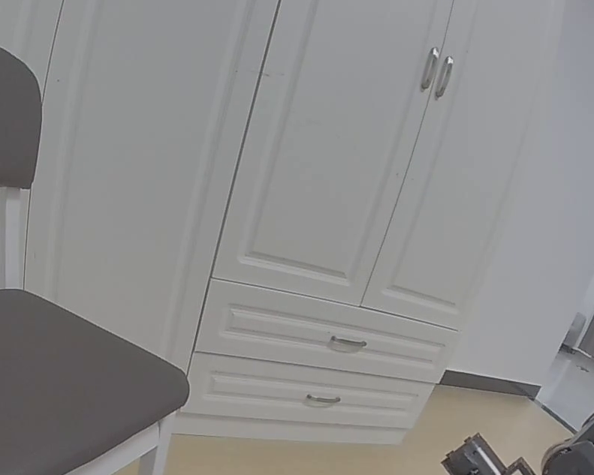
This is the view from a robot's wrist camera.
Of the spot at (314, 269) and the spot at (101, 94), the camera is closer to the spot at (101, 94).
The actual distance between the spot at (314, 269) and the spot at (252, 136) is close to 331 millimetres.
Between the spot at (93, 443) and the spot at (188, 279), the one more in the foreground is the spot at (93, 443).
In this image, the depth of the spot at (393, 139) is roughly 958 millimetres.
